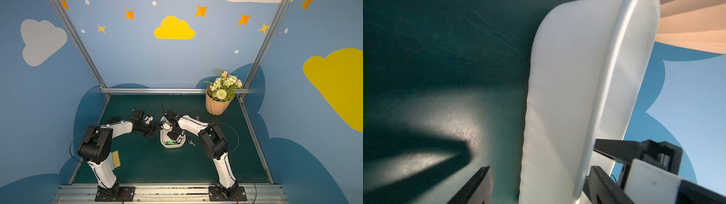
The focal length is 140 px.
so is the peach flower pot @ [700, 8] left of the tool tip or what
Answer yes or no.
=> no
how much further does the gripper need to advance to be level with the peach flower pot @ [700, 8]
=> 22.1 cm
